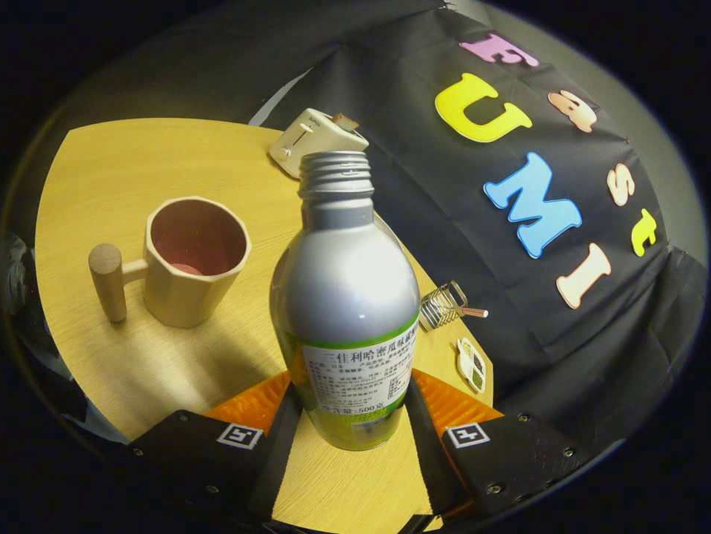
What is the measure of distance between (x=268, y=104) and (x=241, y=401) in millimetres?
1373

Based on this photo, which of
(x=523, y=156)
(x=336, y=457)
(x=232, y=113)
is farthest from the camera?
(x=232, y=113)

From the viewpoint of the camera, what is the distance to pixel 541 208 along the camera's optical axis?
0.639m

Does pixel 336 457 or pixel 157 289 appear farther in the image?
pixel 336 457

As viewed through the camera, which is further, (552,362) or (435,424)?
(552,362)

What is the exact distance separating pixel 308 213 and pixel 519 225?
0.849 meters

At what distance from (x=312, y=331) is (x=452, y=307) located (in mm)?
448

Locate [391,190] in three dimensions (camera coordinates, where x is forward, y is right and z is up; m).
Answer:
(0.838, 0.130, 0.317)

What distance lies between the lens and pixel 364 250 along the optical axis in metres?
0.083

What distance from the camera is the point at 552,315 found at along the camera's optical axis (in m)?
0.679

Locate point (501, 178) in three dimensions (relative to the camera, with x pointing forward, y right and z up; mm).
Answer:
(675, 501, 356)

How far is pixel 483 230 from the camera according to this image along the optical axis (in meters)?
0.744

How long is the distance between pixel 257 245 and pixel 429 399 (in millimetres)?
294

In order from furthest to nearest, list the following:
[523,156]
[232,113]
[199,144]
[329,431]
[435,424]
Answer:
1. [232,113]
2. [523,156]
3. [199,144]
4. [329,431]
5. [435,424]

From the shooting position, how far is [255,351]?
20.8 cm

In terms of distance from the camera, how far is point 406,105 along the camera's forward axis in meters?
0.712

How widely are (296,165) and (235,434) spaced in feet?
1.785

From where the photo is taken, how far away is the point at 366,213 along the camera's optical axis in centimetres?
8.8

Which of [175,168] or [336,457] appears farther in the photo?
[175,168]

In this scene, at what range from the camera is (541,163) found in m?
0.595

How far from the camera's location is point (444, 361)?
1.497ft

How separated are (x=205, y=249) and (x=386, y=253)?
0.189m

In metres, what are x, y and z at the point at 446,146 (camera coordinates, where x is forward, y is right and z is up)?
(0.716, 0.320, 0.491)
